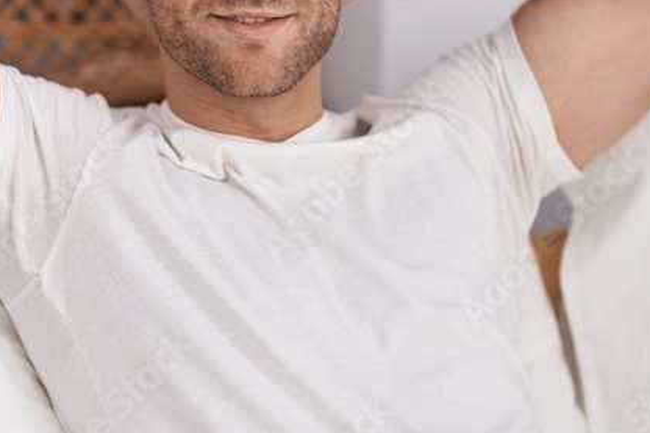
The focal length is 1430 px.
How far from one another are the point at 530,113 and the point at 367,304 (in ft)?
0.95

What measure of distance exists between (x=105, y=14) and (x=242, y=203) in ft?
1.65

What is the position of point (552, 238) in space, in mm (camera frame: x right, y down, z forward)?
(232, 23, 1503)

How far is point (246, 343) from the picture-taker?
1.19 m

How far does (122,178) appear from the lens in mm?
1255

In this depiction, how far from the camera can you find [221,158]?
4.25 ft

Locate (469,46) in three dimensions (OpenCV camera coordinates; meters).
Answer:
(0.14, -0.17, 1.45)

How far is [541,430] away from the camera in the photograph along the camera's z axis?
1.35 m

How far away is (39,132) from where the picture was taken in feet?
4.08

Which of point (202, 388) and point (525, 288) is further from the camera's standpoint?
point (525, 288)

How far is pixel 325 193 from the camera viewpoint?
4.25 ft

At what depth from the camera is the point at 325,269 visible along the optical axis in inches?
48.7

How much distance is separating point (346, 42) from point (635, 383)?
1.78 ft

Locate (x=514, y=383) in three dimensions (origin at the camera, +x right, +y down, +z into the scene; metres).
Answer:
(0.16, 0.15, 1.28)

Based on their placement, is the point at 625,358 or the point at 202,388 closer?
the point at 202,388

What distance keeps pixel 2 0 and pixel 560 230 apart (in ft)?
2.23

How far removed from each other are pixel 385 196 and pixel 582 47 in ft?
0.88

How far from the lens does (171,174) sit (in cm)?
128

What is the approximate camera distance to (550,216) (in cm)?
177

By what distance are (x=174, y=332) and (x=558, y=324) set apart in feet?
1.57
